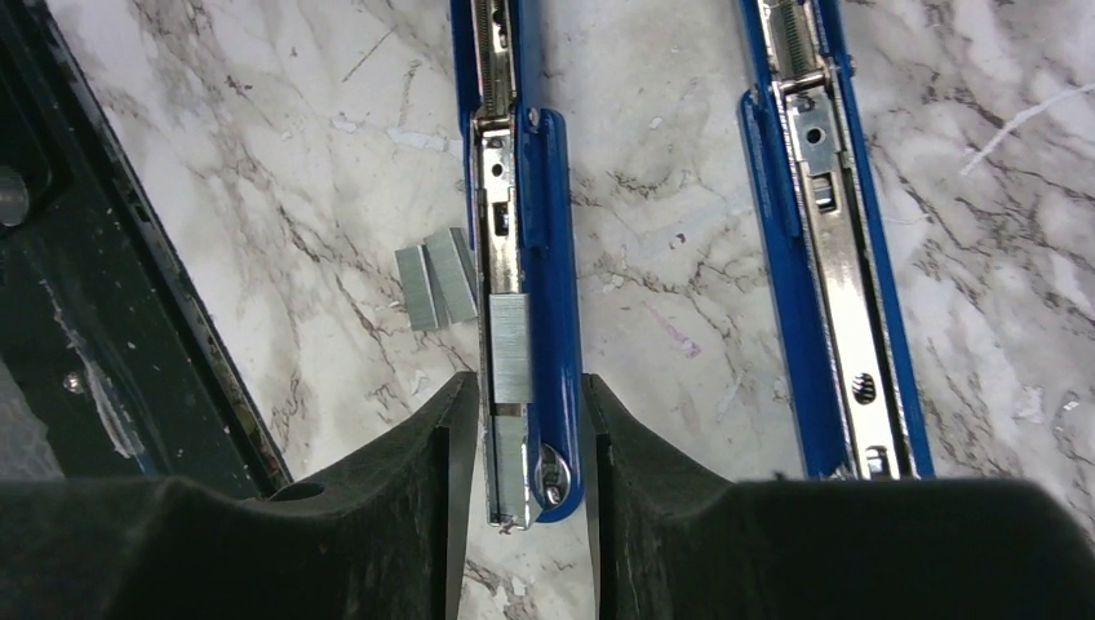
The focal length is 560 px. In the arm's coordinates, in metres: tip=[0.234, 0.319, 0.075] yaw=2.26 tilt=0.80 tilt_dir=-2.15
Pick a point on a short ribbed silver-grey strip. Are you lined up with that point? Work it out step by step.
Short ribbed silver-grey strip: pixel (424, 304)
Where the gripper would land, going straight down: (573, 355)
Error right in the image ≈ -0.063 m
Error up in the image ≈ 0.015 m
Image right, in the arm's axes = (cos(yaw), sin(yaw)) = (cos(2.26), sin(2.26)) = (-0.636, 0.772)
Image up, in the arm's axes = (-sin(yaw), cos(yaw)) = (-0.772, -0.636)
Move = error right · image right + error up · image up = -0.063 · (-0.636, 0.772) + 0.015 · (-0.772, -0.636) = (0.028, -0.058) m
Target = tip + move = (0.234, 0.319) + (0.028, -0.058) = (0.262, 0.261) m
Length of the move = √(0.028² + (-0.058)²) = 0.064 m
Lined up (within 0.02 m)? 0.064 ≥ 0.02, so no
